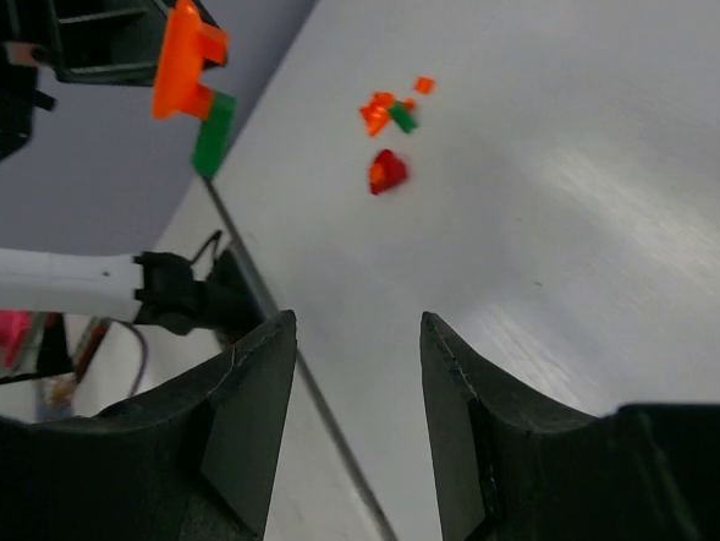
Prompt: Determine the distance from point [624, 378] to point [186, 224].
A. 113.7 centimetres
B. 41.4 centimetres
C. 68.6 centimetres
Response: C

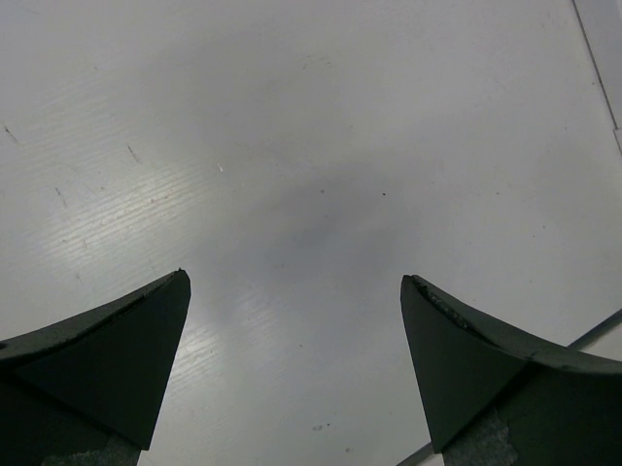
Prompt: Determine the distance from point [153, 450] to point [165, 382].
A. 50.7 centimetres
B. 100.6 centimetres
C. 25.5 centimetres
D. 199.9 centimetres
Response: C

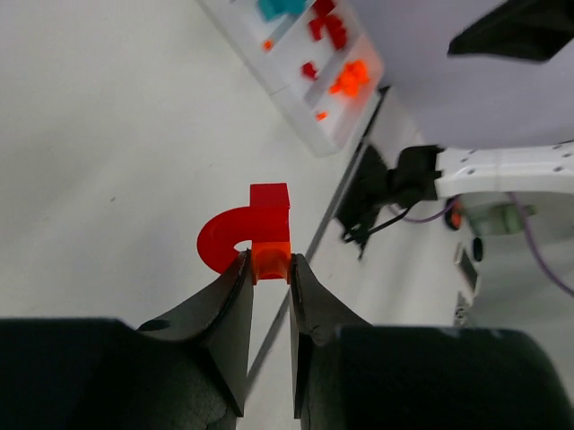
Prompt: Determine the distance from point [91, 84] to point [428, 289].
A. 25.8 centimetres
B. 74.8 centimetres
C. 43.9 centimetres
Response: B

